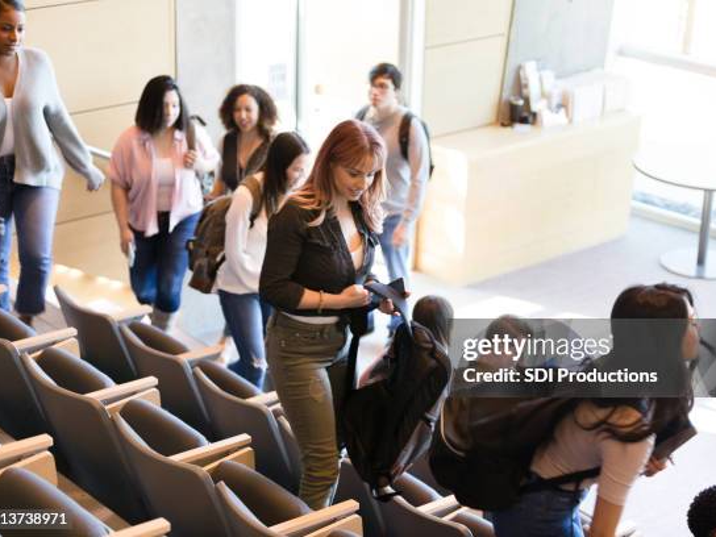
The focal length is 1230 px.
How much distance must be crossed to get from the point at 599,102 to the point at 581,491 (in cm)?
545

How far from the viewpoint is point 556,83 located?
26.3ft

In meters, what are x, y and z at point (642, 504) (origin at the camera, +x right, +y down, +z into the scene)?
(1.24, 1.03, 5.32)

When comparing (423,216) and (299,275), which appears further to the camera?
(423,216)

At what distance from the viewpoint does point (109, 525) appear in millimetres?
3624

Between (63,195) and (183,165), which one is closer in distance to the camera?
(183,165)

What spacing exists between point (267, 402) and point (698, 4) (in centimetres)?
512

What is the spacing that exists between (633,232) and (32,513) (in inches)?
244

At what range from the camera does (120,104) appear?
6.52m

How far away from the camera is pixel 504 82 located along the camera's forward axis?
789 cm

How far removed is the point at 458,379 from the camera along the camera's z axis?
3.13 m

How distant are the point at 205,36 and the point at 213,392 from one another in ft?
10.5

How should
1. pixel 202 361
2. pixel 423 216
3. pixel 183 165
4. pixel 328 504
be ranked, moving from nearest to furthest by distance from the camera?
pixel 328 504
pixel 202 361
pixel 183 165
pixel 423 216

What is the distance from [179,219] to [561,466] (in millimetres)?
2996

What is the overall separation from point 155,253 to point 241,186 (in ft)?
3.69

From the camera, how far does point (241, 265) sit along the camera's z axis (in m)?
4.83

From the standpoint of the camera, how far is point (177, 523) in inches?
136

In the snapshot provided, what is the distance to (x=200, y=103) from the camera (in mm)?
6798

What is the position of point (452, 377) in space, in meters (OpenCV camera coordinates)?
(0.25, 0.29, 3.27)

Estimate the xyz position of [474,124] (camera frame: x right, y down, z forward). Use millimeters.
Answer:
(744, -920, 7842)

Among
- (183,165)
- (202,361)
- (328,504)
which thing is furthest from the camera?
(183,165)

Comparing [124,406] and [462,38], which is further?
[462,38]

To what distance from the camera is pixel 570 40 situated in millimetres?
8130
